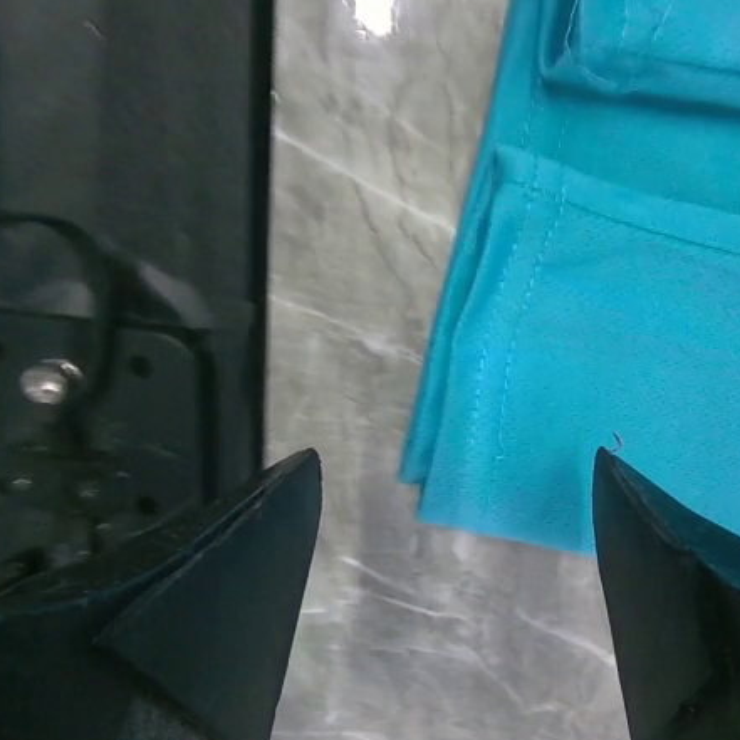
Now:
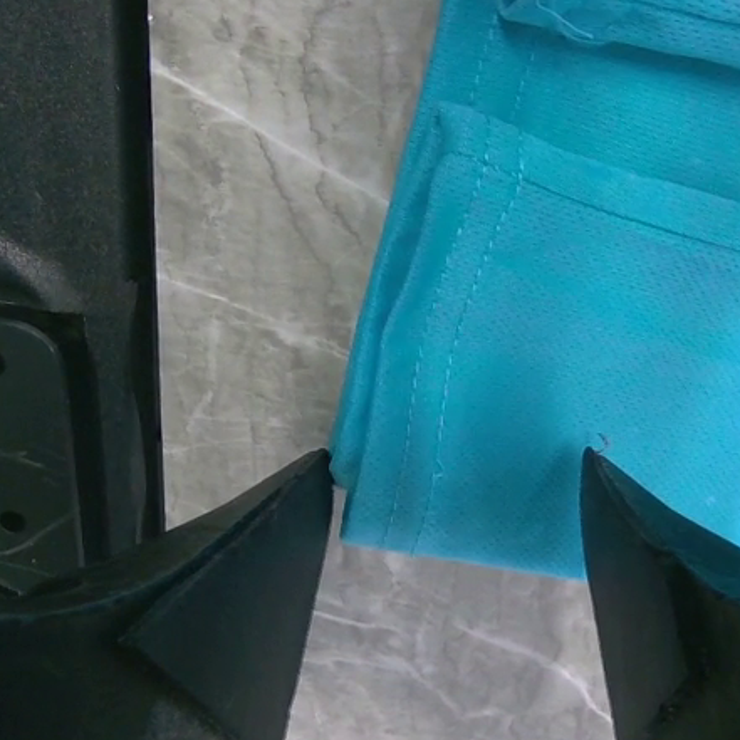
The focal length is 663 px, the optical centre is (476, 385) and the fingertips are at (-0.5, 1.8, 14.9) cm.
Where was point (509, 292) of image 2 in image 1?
[557, 298]
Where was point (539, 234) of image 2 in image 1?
[581, 247]
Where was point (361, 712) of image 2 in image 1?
[432, 703]
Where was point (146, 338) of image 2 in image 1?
[260, 349]
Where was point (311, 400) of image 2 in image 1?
[391, 401]
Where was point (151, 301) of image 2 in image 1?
[264, 318]
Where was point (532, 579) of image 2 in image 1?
[588, 569]
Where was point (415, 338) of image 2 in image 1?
[479, 339]
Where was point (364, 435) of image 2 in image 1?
[437, 424]
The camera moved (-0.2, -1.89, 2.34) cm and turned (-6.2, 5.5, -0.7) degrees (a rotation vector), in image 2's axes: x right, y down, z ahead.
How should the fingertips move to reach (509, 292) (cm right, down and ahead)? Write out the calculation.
Match in image 1: (557, 298)
Lens distortion: small
Corrected for the turn = (557, 298) rotated by (6.2, -5.5, 0.7) degrees = (495, 225)
Disparity in y = 225 - 292 = -67 px
Pixels from centre = 225 - 385 = -160 px
Depth = (focal length * move down - pixels from centre * move ahead) / disparity = (663 * (-1.89) - (-160) * 2.34) / (-67) = (-1253.07 - (-374.4)) / (-67) = -878.67 / (-67) = 13.1 cm
Right of the camera = (x - centre x) * depth / focal length = (509 - 476) * 13.1 / 663 = 0.7 cm
Down from the camera = (y - centre y) * depth / focal length = (292 - 385) * 13.1 / 663 = -1.8 cm
Offset = (right, down, depth) - fingertips = (0.7, -1.8, 13.1) - (-0.5, 1.8, 14.9) = (1.2, -3.6, -1.8) cm
Between the fingers? no
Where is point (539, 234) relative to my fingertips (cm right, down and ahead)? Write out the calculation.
Match in image 1: (581, 247)
Lens distortion: small
Corrected for the turn = (581, 247) rotated by (6.2, -5.5, 0.7) degrees = (521, 173)
Disparity in y = 173 - 234 = -61 px
Pixels from centre = 173 - 385 = -212 px
Depth = (focal length * move down - pixels from centre * move ahead) / disparity = (663 * (-1.89) - (-212) * 2.34) / (-61) = (-1253.07 - (-496.08)) / (-61) = -756.99 / (-61) = 12.4 cm
Right of the camera = (x - centre x) * depth / focal length = (539 - 476) * 12.4 / 663 = 1.2 cm
Down from the camera = (y - centre y) * depth / focal length = (234 - 385) * 12.4 / 663 = -2.8 cm
Offset = (right, down, depth) - fingertips = (1.2, -2.8, 12.4) - (-0.5, 1.8, 14.9) = (1.7, -4.6, -2.5) cm
Between the fingers? no
